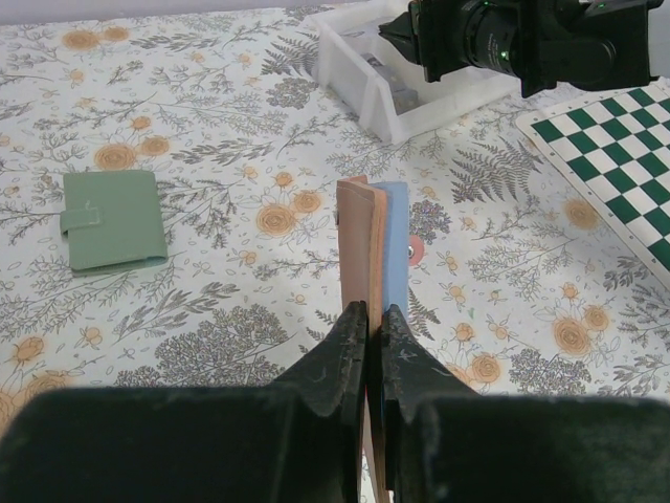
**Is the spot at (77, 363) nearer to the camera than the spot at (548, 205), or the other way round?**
the spot at (77, 363)

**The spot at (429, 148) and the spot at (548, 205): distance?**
16.2 cm

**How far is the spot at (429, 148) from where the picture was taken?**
55.6 cm

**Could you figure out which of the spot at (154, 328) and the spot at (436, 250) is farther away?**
the spot at (436, 250)

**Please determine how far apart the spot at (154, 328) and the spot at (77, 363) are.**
6.1 cm

